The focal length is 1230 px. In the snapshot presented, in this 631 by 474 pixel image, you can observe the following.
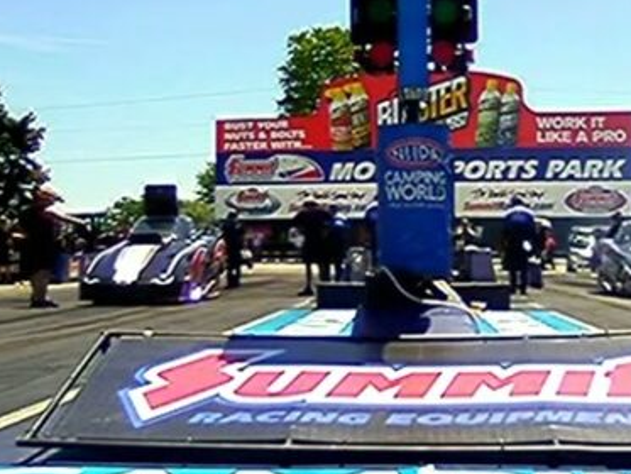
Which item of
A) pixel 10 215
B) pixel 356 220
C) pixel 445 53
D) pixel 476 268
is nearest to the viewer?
pixel 445 53

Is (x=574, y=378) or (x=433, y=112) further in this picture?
(x=433, y=112)

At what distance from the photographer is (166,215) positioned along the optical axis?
974 inches

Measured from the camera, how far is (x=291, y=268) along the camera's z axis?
47710 mm

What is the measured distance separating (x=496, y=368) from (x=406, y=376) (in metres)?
0.50

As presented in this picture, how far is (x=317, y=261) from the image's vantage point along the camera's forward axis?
25519mm

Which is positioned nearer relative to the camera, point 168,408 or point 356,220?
point 168,408

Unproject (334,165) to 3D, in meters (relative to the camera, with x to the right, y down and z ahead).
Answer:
(0.92, -3.34, 56.87)

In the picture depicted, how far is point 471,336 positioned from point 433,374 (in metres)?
0.60

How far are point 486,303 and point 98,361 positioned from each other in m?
7.14

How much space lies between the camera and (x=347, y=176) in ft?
186

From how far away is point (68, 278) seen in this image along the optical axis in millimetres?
34060

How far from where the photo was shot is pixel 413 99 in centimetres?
1014

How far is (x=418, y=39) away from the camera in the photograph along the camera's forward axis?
1000 cm

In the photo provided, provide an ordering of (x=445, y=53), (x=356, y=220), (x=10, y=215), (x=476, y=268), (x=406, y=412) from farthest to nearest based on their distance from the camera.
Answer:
(x=10, y=215), (x=356, y=220), (x=476, y=268), (x=445, y=53), (x=406, y=412)

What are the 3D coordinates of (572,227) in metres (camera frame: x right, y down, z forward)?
(11.86, -0.43, 55.79)

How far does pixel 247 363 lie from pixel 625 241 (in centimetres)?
2014

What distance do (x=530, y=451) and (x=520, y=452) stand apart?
0.05 m

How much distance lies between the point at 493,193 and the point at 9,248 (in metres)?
27.1

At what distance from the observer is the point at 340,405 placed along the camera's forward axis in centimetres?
662

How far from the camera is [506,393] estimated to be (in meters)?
6.56

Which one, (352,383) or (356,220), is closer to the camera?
(352,383)

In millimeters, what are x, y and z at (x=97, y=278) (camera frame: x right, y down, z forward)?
(-3768, 711, 21911)
